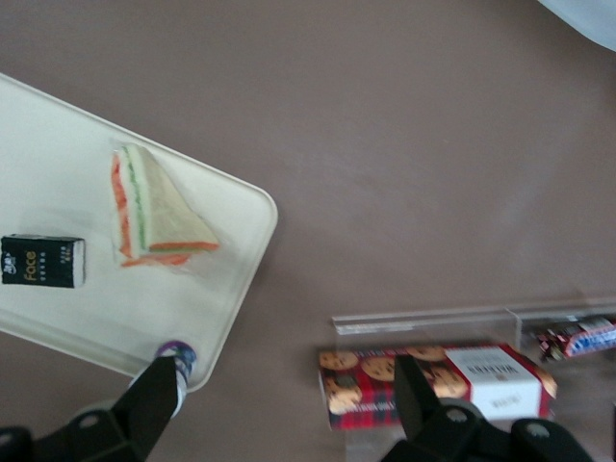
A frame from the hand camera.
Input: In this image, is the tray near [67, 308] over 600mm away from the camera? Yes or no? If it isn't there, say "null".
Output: no
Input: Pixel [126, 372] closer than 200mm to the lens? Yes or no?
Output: no
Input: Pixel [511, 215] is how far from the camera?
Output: 475mm
